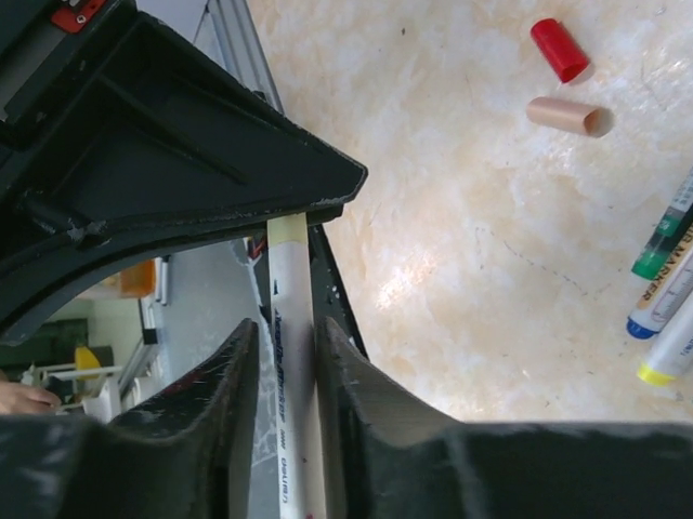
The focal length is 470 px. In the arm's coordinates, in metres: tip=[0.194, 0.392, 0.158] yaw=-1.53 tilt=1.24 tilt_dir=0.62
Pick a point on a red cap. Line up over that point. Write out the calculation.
Red cap: at (560, 51)
Going straight down, the gripper lands at: (543, 313)
Error right in the image ≈ 0.019 m
Error up in the image ≈ 0.119 m
Image right, in the arm's axes = (cos(yaw), sin(yaw)) = (cos(-1.53), sin(-1.53)) = (0.041, -0.999)
Image up, in the arm's axes = (-sin(yaw), cos(yaw)) = (0.999, 0.041)
Move = error right × image right + error up × image up = 0.019 × (0.041, -0.999) + 0.119 × (0.999, 0.041) = (0.120, -0.014) m
New position = tip + move = (0.194, 0.392) + (0.120, -0.014) = (0.314, 0.378) m
Distance to move = √(0.120² + (-0.014)²) = 0.121 m
Lined up before the move (within 0.02 m)? 0.121 ≥ 0.02, so no
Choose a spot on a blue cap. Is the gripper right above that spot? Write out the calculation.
Blue cap: at (640, 332)
Going straight down, the gripper lands at: (543, 313)
Error right in the image ≈ 0.045 m
Error up in the image ≈ -0.005 m
Image right, in the arm's axes = (cos(yaw), sin(yaw)) = (cos(-1.53), sin(-1.53)) = (0.041, -0.999)
Image up, in the arm's axes = (-sin(yaw), cos(yaw)) = (0.999, 0.041)
Move = error right × image right + error up × image up = 0.045 × (0.041, -0.999) + (-0.005) × (0.999, 0.041) = (-0.003, -0.045) m
New position = tip + move = (0.194, 0.392) + (-0.003, -0.045) = (0.191, 0.347) m
Distance to move = √((-0.003)² + (-0.045)²) = 0.045 m
Lined up (within 0.02 m)? 0.045 ≥ 0.02, so no
